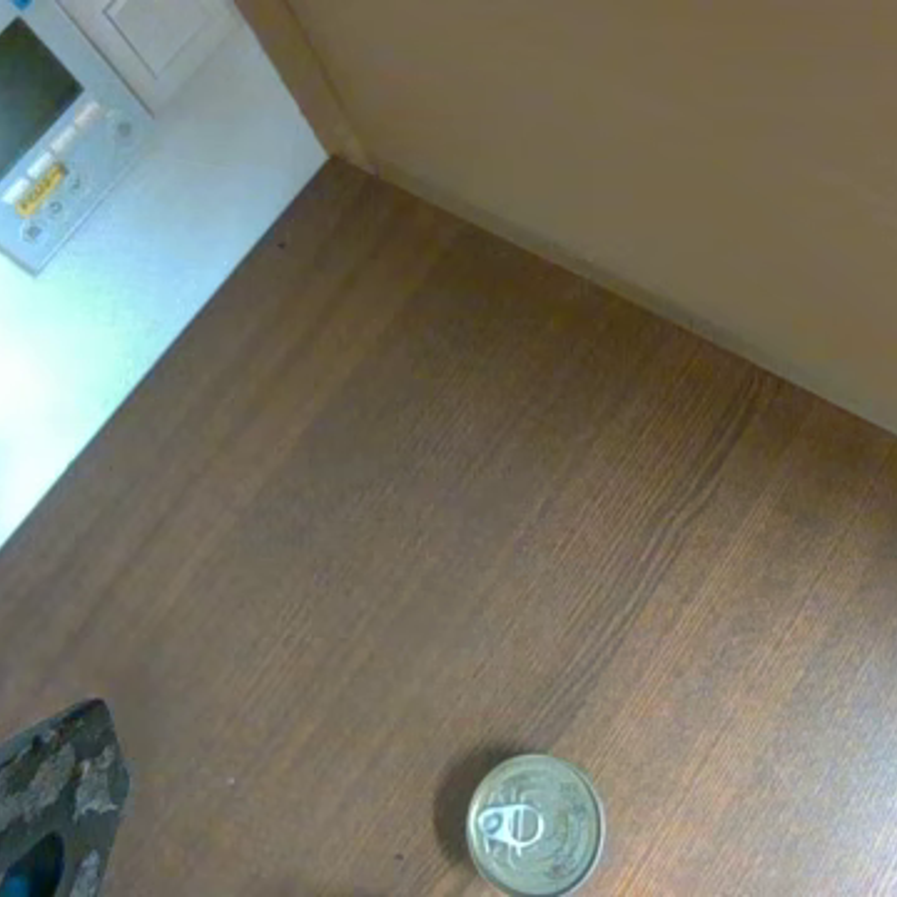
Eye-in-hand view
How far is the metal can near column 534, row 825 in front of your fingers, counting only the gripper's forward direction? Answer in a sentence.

The forward distance from the fingertips along the gripper's pointing direction to the metal can near column 534, row 825 is 25cm.

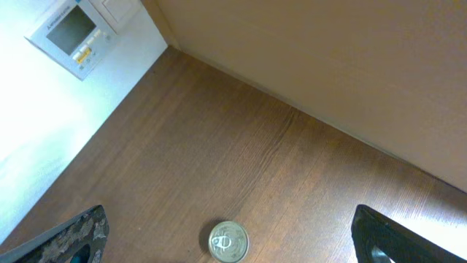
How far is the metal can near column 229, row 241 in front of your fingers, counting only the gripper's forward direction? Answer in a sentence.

The forward distance from the fingertips along the gripper's pointing direction to the metal can near column 229, row 241 is 25cm.

